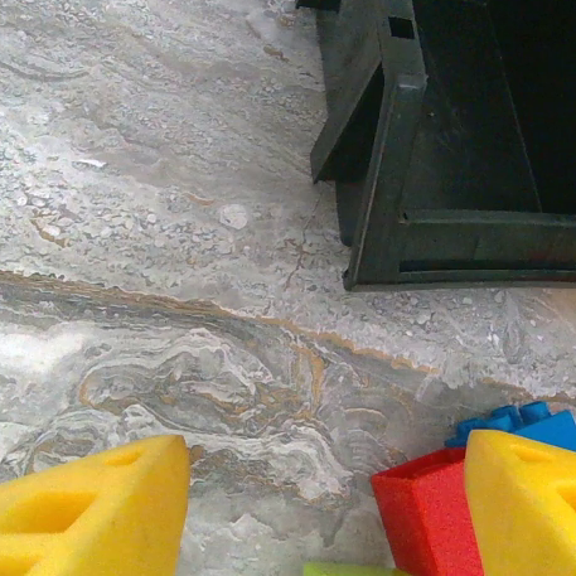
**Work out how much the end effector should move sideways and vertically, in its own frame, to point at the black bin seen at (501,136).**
It's 0.085m to the right and 0.029m up in the gripper's frame.

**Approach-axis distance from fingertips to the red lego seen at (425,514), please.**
0.028m ahead.

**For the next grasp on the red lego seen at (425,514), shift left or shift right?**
Easy: right.

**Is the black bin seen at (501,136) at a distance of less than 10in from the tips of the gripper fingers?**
yes

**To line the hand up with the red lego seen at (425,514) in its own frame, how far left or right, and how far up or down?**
The sideways and vertical offset from the gripper's axis to the red lego seen at (425,514) is 0.029m to the right and 0.050m down.

